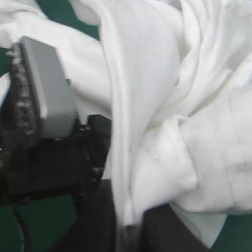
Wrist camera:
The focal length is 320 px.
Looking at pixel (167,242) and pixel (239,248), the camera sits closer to pixel (167,242).
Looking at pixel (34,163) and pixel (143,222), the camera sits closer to pixel (143,222).
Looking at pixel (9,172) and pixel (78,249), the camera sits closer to pixel (78,249).
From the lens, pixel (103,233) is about 8.3 centimeters away.
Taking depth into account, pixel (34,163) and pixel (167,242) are 16.6 centimeters apart.
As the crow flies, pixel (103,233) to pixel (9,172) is 16.0 centimeters.
